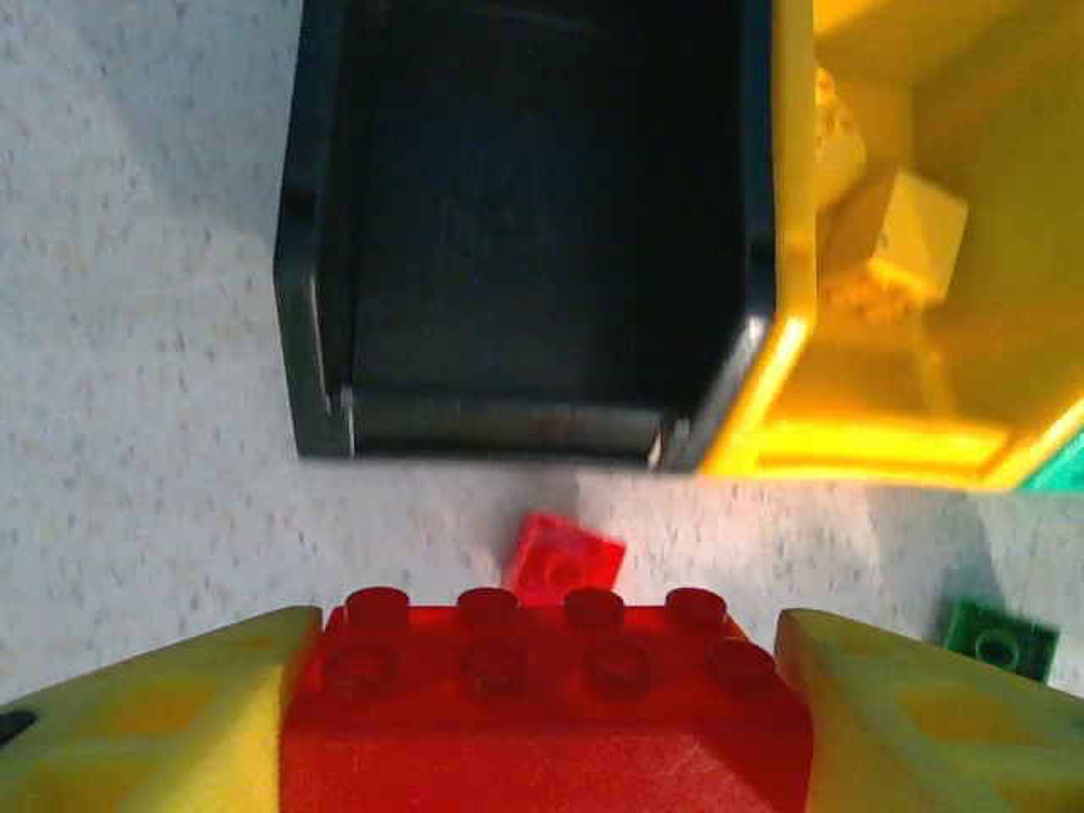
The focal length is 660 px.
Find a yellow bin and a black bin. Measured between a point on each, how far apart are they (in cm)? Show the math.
Yellow bin: pixel (961, 393), depth ~ 24.3 cm
Black bin: pixel (525, 253), depth ~ 23.4 cm
Gap across the image ~ 16.9 cm
Depth gap = 24.3 - 23.4 = 0.9 cm
Distance = sqrt(gap across the image**2 + depth gap**2) = sqrt(16.9**2 + 0.9**2) = 16.9 cm
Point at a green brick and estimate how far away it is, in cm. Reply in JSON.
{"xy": [984, 634], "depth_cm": 24.1}
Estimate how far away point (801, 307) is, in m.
0.167
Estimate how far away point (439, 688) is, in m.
0.077
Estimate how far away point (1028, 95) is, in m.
0.225
